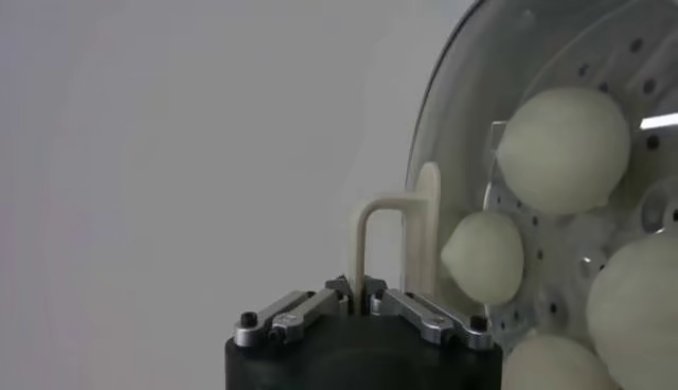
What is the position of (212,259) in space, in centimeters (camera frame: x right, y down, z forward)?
(-18.5, 9.0, 50.1)

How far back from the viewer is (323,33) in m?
0.488

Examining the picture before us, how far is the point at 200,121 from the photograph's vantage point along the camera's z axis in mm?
486

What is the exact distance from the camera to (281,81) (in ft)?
1.605

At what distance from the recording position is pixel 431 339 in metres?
0.149

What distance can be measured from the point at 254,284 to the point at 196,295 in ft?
0.279

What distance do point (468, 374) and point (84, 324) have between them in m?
0.567

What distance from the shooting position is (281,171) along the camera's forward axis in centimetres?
49.9

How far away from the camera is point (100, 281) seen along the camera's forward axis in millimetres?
493

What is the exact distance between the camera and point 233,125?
0.490m

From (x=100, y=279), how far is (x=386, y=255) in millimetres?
414

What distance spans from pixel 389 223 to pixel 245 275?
224 mm

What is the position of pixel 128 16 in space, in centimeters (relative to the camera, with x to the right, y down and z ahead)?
(-28.7, -24.3, 46.7)

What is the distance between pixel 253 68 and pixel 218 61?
0.159 ft

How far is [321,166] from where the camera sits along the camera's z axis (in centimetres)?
50.3

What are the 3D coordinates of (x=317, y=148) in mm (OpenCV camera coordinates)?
(-33, -68, 501)

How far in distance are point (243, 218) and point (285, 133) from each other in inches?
5.38

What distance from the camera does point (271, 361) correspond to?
0.432 ft
